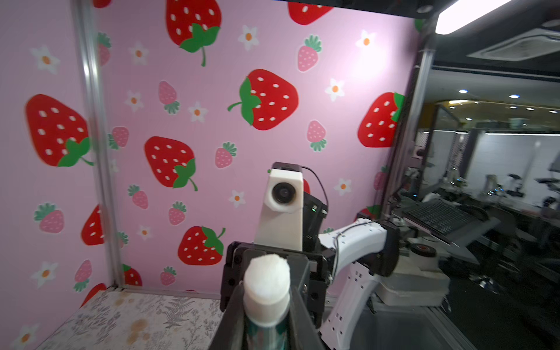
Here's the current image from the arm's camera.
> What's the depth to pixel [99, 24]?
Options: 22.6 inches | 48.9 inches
22.6 inches
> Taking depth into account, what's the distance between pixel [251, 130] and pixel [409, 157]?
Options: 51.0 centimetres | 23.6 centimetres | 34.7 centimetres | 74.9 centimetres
51.0 centimetres
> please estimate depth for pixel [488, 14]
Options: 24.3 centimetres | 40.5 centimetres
40.5 centimetres
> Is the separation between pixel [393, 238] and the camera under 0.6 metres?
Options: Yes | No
Yes
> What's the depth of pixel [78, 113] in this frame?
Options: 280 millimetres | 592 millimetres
592 millimetres
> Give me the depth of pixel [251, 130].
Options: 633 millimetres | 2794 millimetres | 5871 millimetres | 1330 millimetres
633 millimetres
